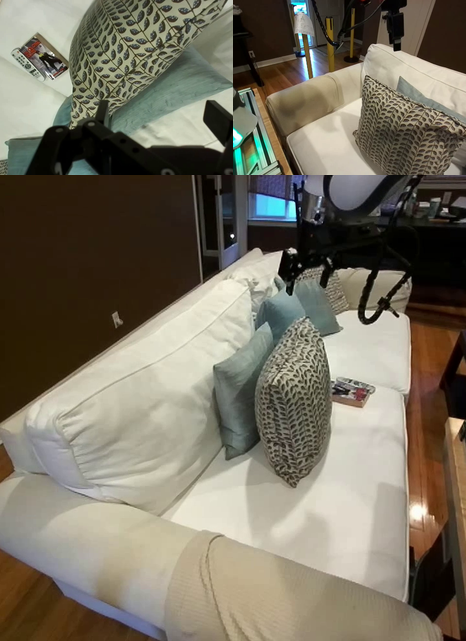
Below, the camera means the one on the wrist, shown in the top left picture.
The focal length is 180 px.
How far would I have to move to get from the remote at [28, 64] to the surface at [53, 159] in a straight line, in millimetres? roughly 764mm
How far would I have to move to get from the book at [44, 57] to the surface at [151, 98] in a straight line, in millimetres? roughly 483mm
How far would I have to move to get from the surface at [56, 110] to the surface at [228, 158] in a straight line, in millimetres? roughly 940mm
